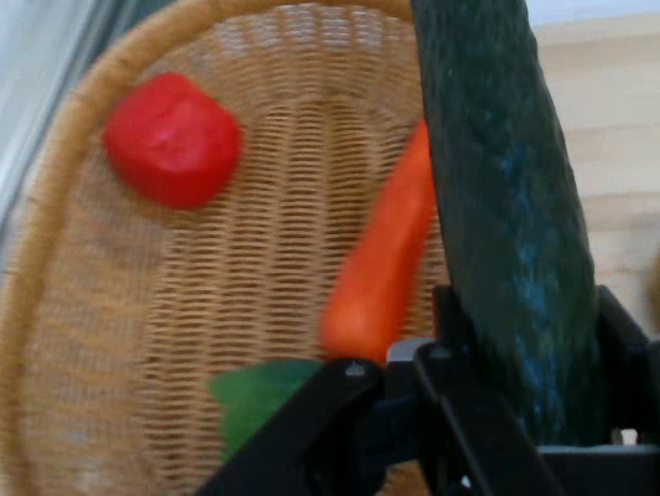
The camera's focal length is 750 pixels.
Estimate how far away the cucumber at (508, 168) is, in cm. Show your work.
Physical size ≈ 2.8 cm
Opposite edges: (436, 182), (567, 158)
Size in pixels = sqrt((567 - 436)^2 + (182 - 158)^2) = 133 px
Depth = focal length * physical size / size in pixels = 750 * 2.8 / 133 = 15.8 cm
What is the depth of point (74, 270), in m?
0.433
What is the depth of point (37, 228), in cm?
41.6
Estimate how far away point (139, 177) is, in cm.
43.8
